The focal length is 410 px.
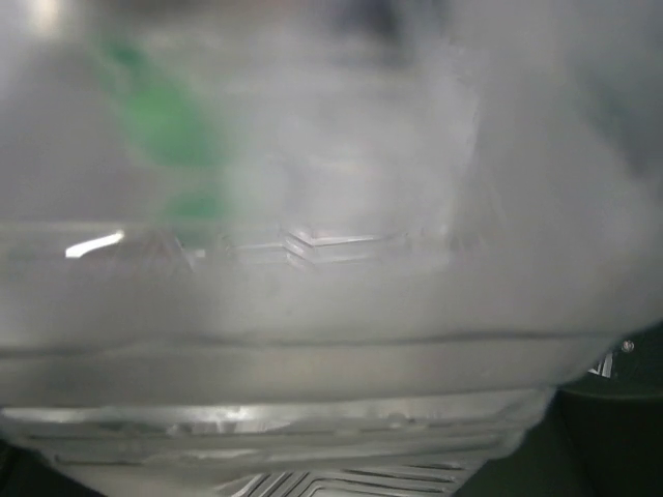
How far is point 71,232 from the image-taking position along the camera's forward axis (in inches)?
13.73

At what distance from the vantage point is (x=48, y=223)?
35.1cm

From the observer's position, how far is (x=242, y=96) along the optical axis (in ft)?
1.37

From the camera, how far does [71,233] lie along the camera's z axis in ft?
1.14

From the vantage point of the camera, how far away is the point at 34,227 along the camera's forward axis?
1.135 feet
